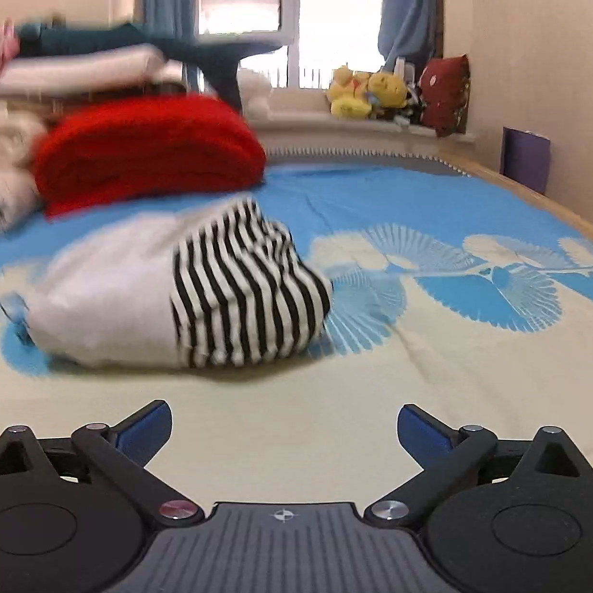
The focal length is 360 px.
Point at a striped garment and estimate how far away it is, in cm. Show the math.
Location: (246, 302)
Endpoints: (171, 291), (314, 271)
Apparent size = sqrt((314 - 171)**2 + (291 - 271)**2) = 144 px
Physical size ~ 13.5 cm
Distance from the camera = focal length * physical size / apparent size = 360 * 13.5 / 144 = 33.8 cm
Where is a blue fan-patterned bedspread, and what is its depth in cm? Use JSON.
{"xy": [489, 256], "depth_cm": 55.3}
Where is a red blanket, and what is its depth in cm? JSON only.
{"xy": [143, 146], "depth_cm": 68.7}
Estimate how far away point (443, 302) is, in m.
0.433
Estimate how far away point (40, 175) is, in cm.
66.1
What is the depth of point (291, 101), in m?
1.727
